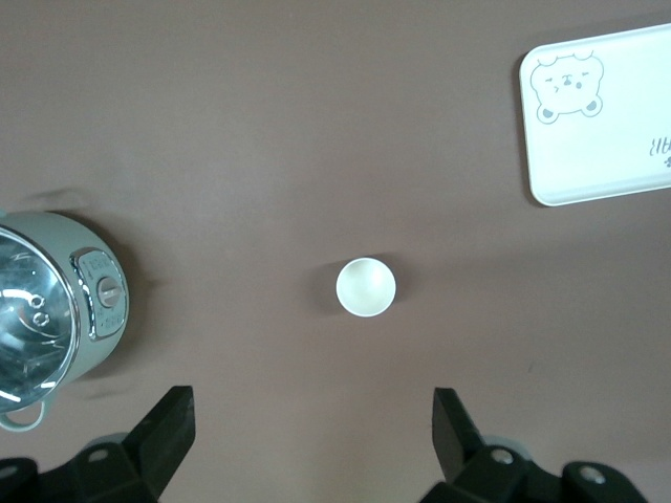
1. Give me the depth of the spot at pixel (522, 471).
About 101 millimetres from the camera.
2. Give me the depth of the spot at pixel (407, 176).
About 589 millimetres from the camera.
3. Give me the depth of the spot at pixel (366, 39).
About 563 millimetres from the camera.
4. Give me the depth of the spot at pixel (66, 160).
About 587 millimetres from the camera.
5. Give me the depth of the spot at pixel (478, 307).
About 615 millimetres from the camera.
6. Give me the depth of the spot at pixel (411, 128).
About 579 millimetres from the camera.
